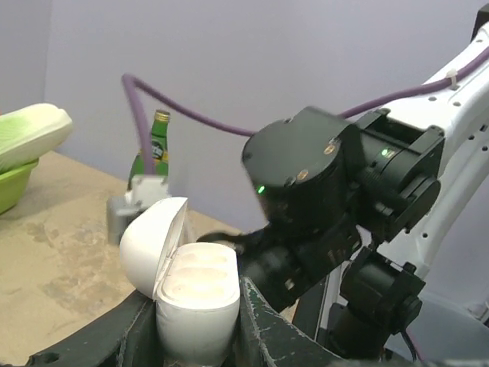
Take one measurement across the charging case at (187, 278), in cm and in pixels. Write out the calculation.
Physical size ≈ 5.1 cm
Endpoints: (151, 206), (226, 354)
Size in the image = √((226 − 151)² + (354 − 206)²) = 166 px
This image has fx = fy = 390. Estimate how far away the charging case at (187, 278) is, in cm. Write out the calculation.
Distance = focal length × physical size / size in the image = 390 × 5.1 / 166 = 12.0 cm
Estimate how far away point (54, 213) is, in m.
0.637
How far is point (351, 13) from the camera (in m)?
0.644
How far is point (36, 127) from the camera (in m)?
0.566
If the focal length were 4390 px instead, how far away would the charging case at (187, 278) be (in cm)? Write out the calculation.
Distance = focal length × physical size / size in the image = 4390 × 5.1 / 166 = 134.9 cm
